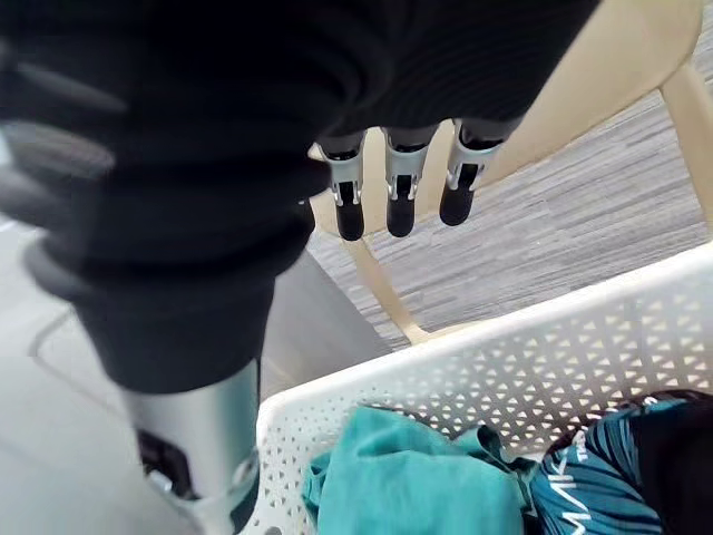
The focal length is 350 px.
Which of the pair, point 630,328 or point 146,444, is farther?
point 630,328

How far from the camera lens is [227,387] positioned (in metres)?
0.080

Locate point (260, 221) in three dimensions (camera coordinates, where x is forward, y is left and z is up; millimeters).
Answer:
(61, 14, 11)

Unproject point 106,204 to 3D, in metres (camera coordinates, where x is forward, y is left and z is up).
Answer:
(0.052, 0.034, 0.012)

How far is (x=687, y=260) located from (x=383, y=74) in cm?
23.4

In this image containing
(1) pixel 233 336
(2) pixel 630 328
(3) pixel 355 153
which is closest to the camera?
(1) pixel 233 336

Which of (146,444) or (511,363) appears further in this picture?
(511,363)

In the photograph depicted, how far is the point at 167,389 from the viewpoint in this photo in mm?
74

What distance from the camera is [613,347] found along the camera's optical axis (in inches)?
8.86

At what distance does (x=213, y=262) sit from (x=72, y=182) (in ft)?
0.074

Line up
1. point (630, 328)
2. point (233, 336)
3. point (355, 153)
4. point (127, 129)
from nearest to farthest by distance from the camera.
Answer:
point (127, 129)
point (233, 336)
point (355, 153)
point (630, 328)

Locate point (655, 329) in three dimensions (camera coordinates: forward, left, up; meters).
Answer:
(0.213, -0.191, -0.027)

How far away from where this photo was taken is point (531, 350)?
9.54 inches

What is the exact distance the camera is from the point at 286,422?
320 mm

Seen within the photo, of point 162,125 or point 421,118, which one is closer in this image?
point 162,125

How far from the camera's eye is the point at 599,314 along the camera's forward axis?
0.723 feet

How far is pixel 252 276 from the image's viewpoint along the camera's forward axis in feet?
0.213

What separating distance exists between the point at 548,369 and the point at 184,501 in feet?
0.786

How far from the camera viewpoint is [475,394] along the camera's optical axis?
0.269m

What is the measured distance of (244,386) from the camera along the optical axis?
0.279 feet

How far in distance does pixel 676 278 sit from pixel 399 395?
0.630 feet

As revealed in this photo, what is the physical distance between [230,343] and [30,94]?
50mm

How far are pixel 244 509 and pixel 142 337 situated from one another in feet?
0.240
